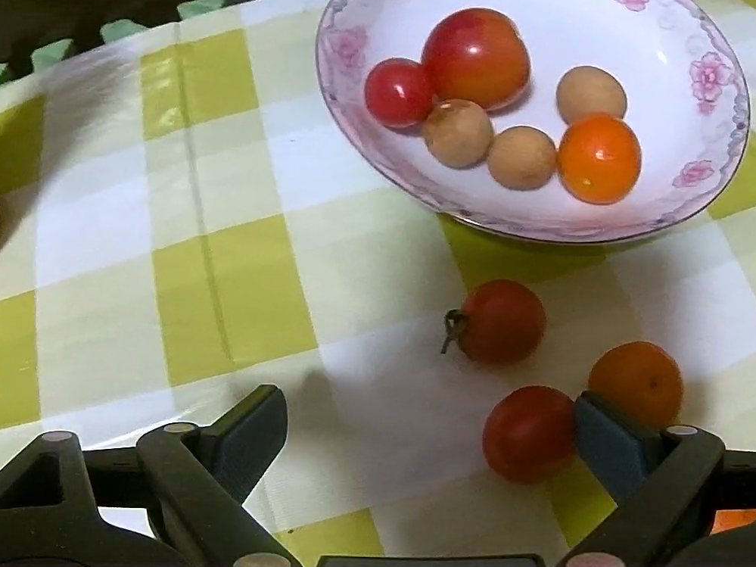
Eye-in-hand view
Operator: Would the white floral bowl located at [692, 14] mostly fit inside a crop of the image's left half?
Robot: no
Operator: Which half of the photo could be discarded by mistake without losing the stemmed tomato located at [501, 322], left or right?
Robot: left
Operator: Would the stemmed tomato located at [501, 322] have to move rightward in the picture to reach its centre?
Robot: no
